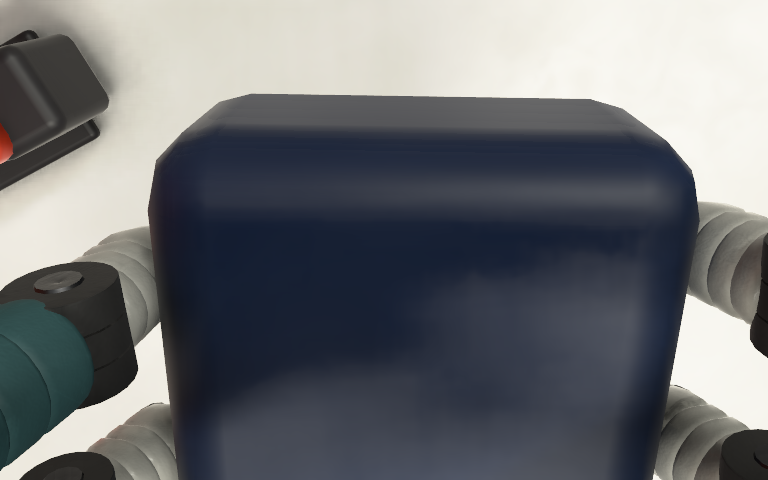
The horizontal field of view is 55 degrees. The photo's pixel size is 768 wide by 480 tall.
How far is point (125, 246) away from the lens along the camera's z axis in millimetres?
117

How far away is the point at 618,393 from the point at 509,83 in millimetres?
334

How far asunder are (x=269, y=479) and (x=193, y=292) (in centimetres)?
3.5

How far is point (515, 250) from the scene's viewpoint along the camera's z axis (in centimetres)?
10.4

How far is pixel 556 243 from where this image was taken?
0.10 meters

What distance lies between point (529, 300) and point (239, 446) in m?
0.05

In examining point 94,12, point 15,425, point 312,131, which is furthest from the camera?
point 94,12

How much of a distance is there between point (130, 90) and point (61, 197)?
3.32 inches

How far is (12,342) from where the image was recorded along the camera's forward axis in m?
0.09

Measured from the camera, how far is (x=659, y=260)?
4.13 inches

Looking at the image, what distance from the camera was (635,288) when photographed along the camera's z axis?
106 mm

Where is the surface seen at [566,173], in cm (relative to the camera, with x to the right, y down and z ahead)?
(2.6, -0.9, 10.3)

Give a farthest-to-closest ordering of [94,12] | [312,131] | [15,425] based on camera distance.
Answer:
[94,12], [312,131], [15,425]

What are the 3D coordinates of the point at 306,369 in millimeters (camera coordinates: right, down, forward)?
(-12, 20, 112)

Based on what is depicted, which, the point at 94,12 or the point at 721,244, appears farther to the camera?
the point at 94,12

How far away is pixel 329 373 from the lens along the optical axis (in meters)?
0.11

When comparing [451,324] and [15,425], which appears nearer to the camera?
[15,425]

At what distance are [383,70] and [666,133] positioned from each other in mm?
171

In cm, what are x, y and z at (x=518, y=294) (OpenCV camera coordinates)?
(2.0, 0.8, 10.6)

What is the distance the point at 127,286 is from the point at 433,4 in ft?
1.10

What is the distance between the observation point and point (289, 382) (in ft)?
0.37

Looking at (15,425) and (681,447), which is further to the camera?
(681,447)

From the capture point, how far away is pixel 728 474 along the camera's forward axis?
0.12 m
